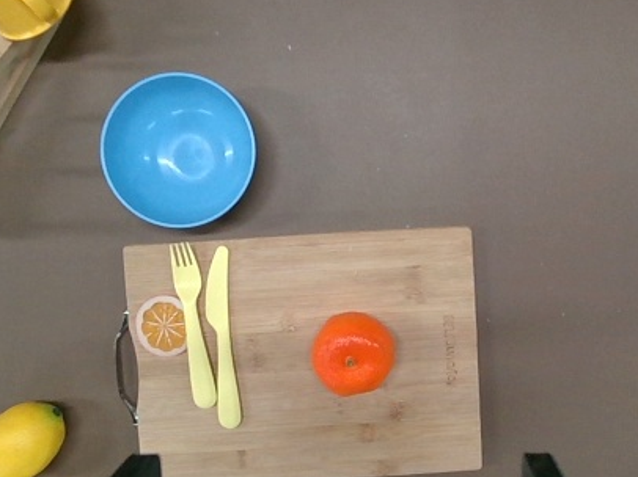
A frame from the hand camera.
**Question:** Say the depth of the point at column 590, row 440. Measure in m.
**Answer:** 0.574 m, roughly.

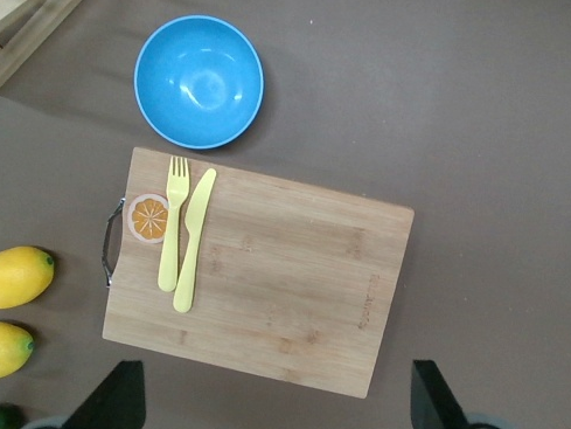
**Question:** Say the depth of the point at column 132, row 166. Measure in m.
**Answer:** 0.523 m, roughly.

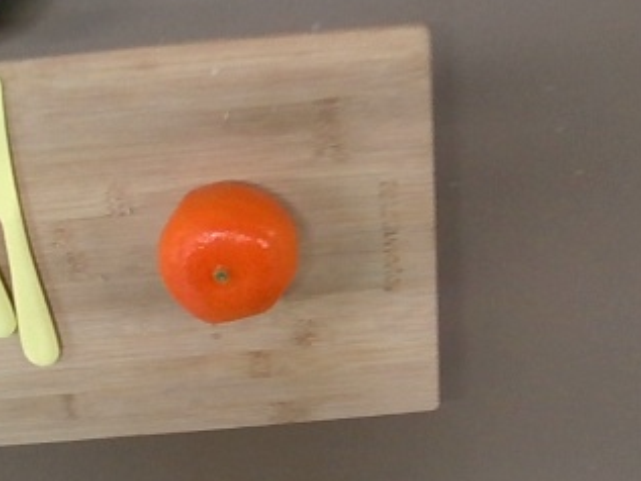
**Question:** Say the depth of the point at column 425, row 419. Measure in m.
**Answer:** 0.513 m, roughly.

